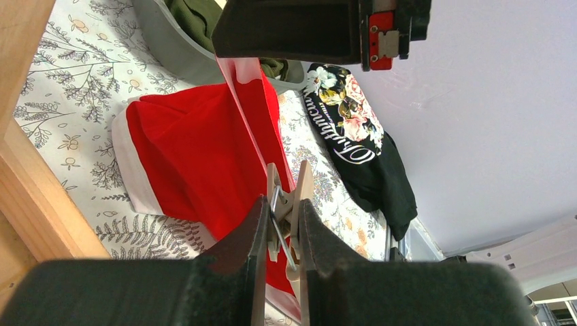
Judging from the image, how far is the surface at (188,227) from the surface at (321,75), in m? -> 0.400 m
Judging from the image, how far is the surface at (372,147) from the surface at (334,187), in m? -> 0.131 m
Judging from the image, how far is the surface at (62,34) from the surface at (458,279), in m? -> 0.340 m
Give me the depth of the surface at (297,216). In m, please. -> 0.126 m
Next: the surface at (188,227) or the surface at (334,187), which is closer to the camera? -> the surface at (188,227)
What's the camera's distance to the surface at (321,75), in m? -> 0.557 m
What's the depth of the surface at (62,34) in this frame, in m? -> 0.257 m
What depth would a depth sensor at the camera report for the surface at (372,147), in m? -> 0.576 m
